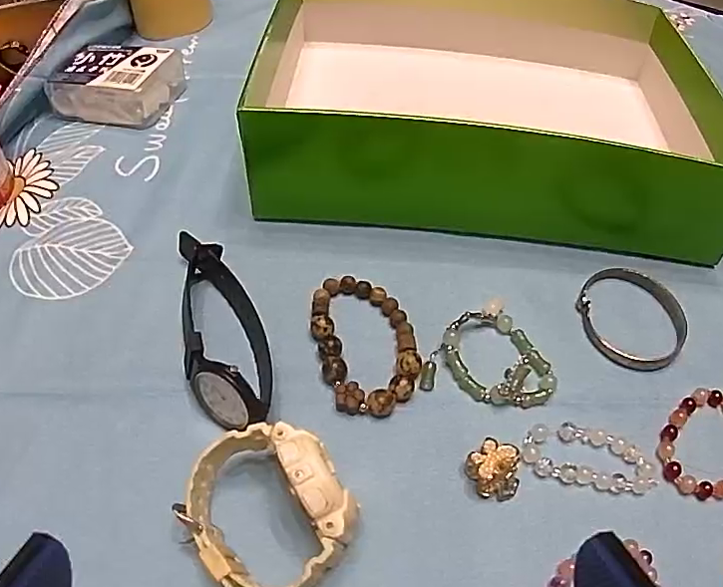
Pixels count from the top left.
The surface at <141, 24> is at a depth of 459 millimetres.
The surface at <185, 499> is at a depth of 211 millimetres.
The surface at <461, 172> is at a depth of 292 millimetres.
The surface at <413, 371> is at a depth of 265 millimetres.
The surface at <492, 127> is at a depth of 269 millimetres.
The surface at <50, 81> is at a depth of 374 millimetres.
